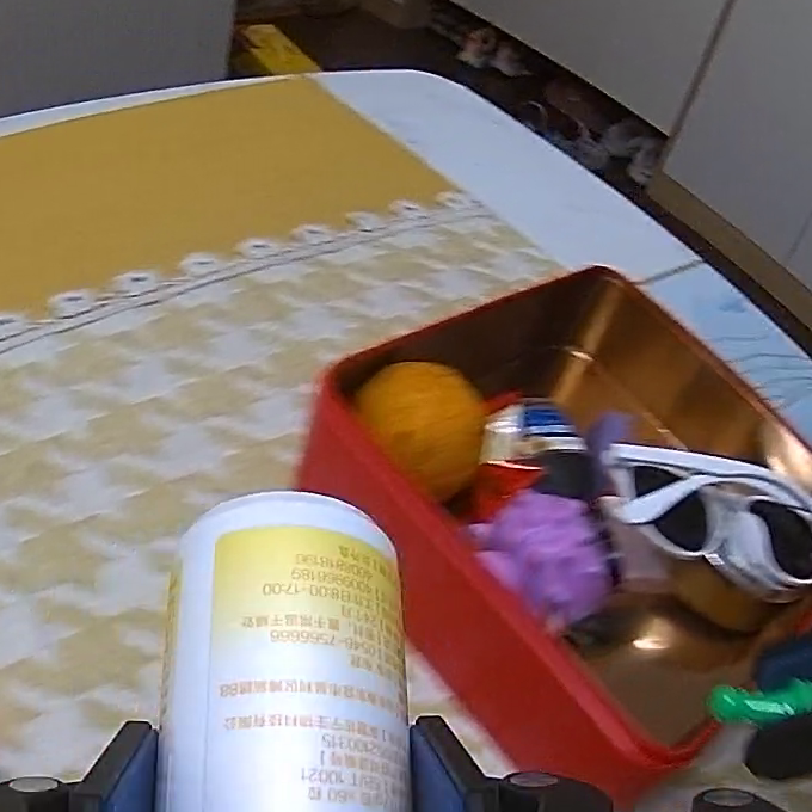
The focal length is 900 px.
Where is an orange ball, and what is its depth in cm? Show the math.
Position in the image: (419, 420)
Edge pixels: (379, 368), (477, 470)
Apparent span = √((477 − 379)² + (470 − 368)²) = 141 px
True span ≈ 5.3 cm
Depth = focal length × true span / apparent span = 900 × 5.3 / 141 = 33.8 cm
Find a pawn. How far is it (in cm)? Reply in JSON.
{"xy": [760, 701], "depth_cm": 18.0}
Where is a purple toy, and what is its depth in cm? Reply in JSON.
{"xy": [545, 558], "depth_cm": 29.8}
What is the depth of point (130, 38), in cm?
120.8
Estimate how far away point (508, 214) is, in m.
0.524
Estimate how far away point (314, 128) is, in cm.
54.3
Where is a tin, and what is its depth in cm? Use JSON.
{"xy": [485, 617], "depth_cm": 28.1}
